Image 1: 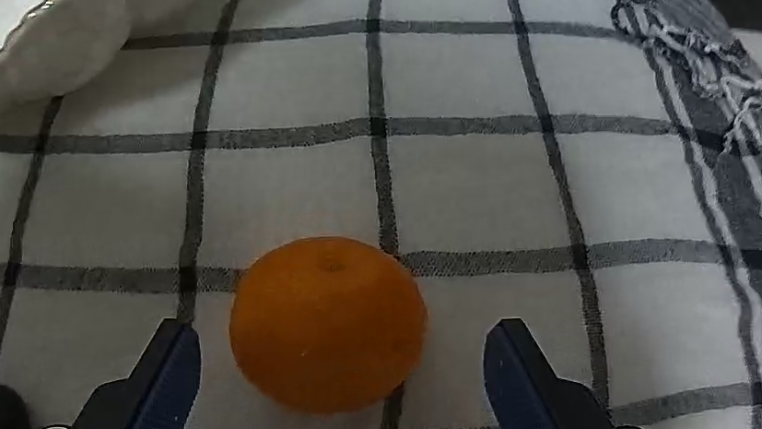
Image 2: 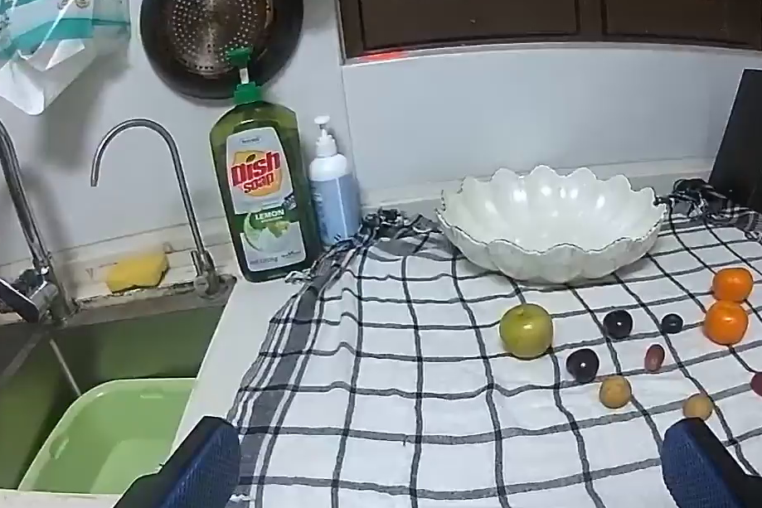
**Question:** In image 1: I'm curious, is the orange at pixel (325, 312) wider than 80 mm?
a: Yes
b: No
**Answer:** b: No

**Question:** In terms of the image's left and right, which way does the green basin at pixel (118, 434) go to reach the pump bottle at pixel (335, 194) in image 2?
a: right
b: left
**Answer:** a: right

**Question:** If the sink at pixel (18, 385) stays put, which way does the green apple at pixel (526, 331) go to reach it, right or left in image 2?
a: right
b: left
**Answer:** b: left

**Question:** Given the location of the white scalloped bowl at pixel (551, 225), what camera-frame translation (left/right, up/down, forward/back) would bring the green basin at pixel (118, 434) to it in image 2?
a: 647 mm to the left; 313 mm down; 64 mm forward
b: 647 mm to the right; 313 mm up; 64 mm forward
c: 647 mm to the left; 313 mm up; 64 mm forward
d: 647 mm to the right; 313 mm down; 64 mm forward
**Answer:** b: 647 mm to the right; 313 mm up; 64 mm forward

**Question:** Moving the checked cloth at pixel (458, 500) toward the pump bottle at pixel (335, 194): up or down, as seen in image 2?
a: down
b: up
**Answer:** b: up

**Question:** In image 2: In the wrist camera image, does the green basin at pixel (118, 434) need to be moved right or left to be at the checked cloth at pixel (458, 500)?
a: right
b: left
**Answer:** a: right

